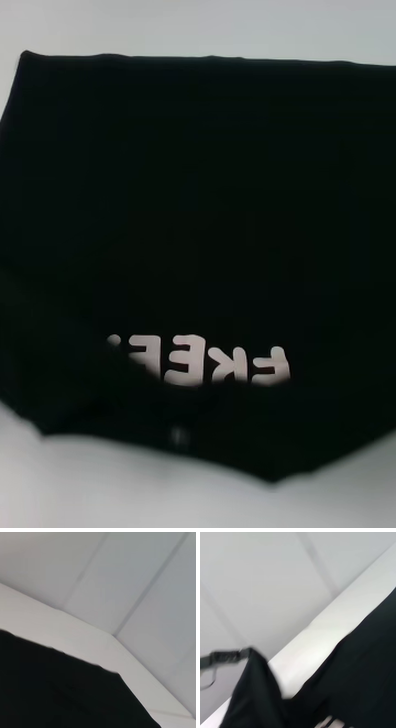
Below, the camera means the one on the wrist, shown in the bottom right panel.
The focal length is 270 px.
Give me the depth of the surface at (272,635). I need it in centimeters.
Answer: 103.6
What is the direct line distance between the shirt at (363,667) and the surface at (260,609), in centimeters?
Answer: 53.2
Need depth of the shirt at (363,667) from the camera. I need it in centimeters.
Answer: 56.5
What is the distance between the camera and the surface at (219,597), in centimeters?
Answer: 94.4
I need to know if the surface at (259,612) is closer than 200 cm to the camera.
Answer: yep
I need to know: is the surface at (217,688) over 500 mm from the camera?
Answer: yep
